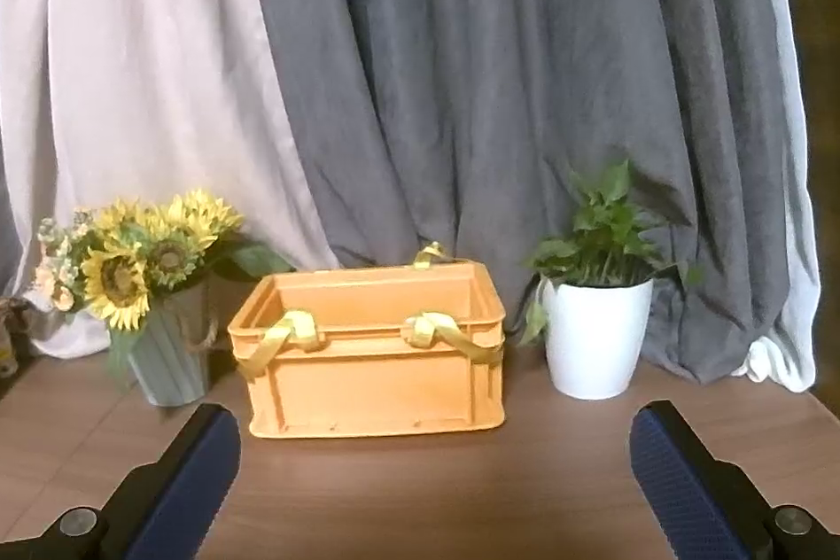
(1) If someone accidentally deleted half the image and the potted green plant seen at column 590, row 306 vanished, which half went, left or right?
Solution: right
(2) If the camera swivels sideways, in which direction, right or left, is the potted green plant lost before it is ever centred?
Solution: left
